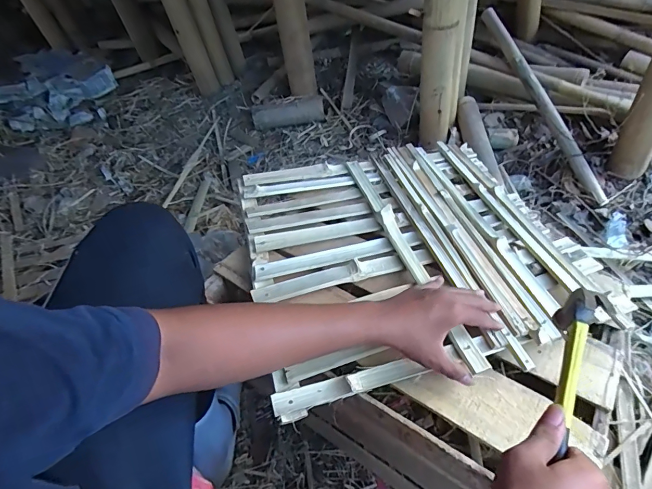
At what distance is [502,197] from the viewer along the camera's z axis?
0.722m

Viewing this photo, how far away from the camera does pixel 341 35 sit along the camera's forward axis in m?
1.678

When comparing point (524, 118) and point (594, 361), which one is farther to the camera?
point (524, 118)

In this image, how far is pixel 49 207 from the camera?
128.7cm

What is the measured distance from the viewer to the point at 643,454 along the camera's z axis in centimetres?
71.0

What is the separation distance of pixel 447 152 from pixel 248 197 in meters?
0.435

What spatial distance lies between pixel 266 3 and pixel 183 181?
3.001ft

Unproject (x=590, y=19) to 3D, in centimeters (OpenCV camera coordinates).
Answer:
(99.2, -84.2, 145.3)

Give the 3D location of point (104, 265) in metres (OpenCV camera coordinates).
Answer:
(-0.291, 0.027, 0.544)

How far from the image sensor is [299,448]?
0.789 meters

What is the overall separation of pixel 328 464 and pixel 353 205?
0.499 m

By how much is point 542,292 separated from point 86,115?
5.700 feet

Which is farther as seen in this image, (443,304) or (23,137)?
(23,137)

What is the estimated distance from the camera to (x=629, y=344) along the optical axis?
83.3cm

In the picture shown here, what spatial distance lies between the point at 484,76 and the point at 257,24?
100.9 cm

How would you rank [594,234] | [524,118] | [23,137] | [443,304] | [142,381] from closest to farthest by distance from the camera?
1. [142,381]
2. [443,304]
3. [594,234]
4. [524,118]
5. [23,137]

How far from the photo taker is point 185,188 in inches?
51.04

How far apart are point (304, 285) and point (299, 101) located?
1008mm

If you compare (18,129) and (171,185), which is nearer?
(171,185)

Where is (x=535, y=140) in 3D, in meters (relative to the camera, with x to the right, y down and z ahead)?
(0.670, -0.331, 1.248)

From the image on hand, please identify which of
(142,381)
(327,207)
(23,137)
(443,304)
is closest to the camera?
(142,381)

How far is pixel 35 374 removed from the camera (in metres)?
0.276

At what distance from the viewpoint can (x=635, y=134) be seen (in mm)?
1055
